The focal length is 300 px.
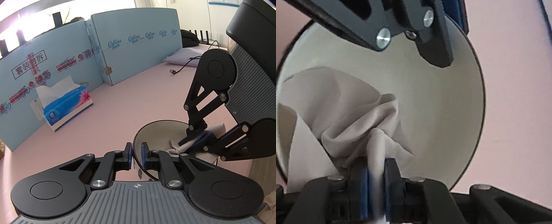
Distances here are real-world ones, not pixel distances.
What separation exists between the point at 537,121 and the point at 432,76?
0.657 feet

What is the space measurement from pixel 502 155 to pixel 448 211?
0.201 metres

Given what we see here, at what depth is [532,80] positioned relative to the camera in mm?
319

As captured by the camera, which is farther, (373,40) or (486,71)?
(486,71)

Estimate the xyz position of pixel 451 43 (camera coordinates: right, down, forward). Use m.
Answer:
(0.020, -0.035, 0.150)

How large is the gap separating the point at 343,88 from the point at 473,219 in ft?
0.281

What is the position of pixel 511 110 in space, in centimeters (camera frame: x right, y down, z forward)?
(9.6, -0.1, 28.4)

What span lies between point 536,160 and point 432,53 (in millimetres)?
220

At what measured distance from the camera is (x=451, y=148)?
0.545 feet

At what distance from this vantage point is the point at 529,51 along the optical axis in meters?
0.324

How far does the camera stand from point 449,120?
168 millimetres

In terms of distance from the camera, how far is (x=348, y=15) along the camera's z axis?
0.075m

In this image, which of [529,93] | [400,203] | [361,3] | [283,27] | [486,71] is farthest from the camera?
[529,93]

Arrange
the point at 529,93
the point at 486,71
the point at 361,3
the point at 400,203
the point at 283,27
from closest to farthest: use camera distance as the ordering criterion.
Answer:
1. the point at 361,3
2. the point at 400,203
3. the point at 283,27
4. the point at 486,71
5. the point at 529,93

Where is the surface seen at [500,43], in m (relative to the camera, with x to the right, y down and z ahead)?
(0.089, -0.067, 0.288)

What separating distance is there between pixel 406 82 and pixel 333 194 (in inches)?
3.29

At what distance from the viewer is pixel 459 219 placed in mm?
75

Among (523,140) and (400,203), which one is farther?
(523,140)

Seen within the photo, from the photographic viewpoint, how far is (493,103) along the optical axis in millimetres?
267

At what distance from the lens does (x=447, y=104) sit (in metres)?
0.167

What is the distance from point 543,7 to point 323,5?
0.386 m

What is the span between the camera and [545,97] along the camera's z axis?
335mm

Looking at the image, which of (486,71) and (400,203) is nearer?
(400,203)
